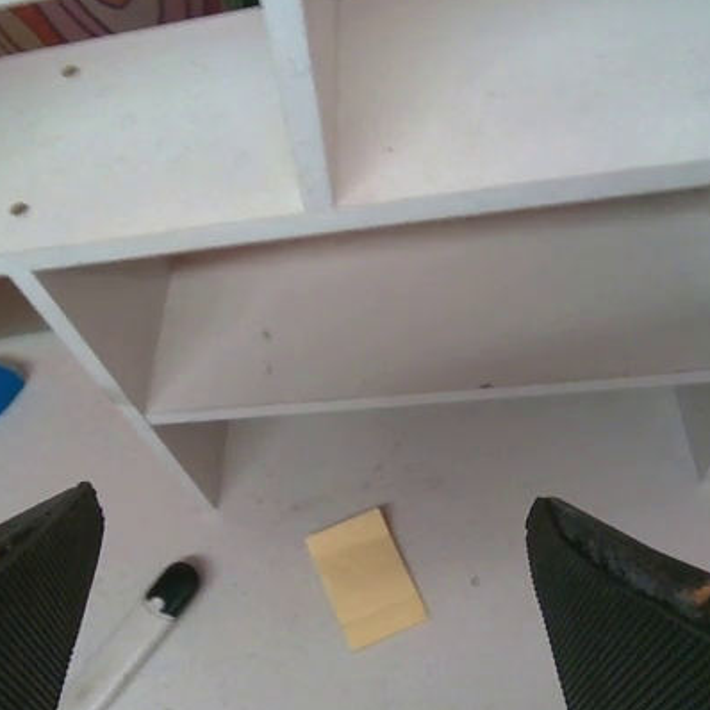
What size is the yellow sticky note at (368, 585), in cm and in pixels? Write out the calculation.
Actual span ≈ 7.5 cm
Opposite edges: (342, 523), (390, 635)
Span in pixels = √((390 - 342)² + (635 - 523)²) = 122 px
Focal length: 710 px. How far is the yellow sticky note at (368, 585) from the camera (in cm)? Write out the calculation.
Depth = focal length × actual span / span in pixels = 710 × 7.5 / 122 = 43.6 cm
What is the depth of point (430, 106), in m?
0.27
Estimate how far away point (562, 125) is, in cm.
25.3
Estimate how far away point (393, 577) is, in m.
0.43
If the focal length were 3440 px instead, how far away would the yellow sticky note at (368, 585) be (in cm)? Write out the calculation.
Depth = focal length × actual span / span in pixels = 3440 × 7.5 / 122 = 211.5 cm
